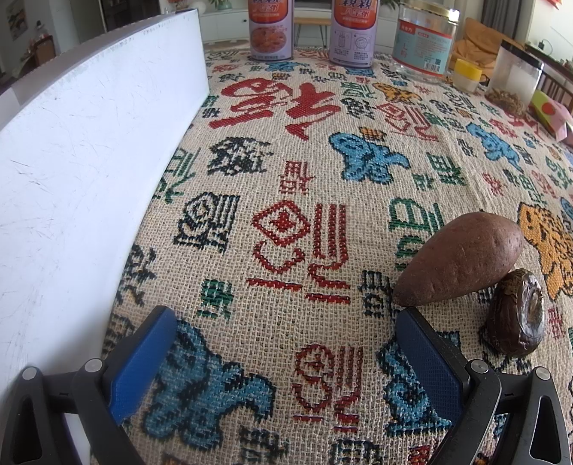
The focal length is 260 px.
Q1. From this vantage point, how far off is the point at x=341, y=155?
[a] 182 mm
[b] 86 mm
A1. a

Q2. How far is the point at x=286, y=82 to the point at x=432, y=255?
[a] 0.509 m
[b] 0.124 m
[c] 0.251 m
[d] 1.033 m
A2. c

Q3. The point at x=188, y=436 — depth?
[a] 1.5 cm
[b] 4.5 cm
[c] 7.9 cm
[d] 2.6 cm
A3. c

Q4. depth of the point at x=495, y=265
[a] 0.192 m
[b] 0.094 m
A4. b

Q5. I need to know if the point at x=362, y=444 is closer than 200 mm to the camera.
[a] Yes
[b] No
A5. a

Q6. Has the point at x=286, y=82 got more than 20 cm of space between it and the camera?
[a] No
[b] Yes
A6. b

